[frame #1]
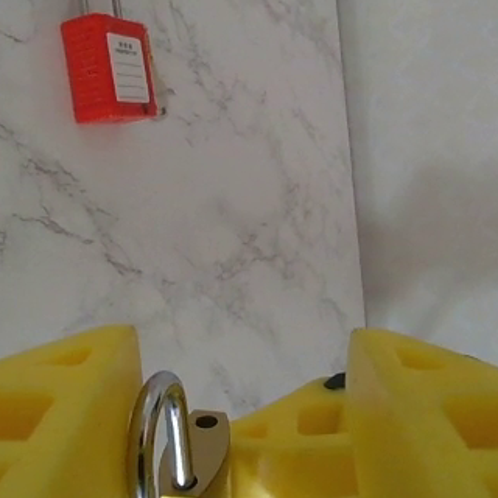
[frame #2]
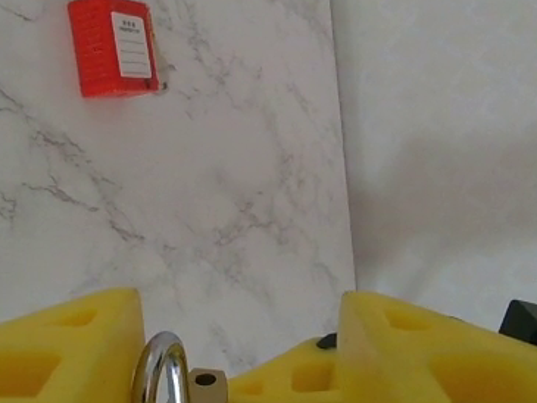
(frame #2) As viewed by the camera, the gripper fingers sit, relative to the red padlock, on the right.
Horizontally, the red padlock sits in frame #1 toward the left.
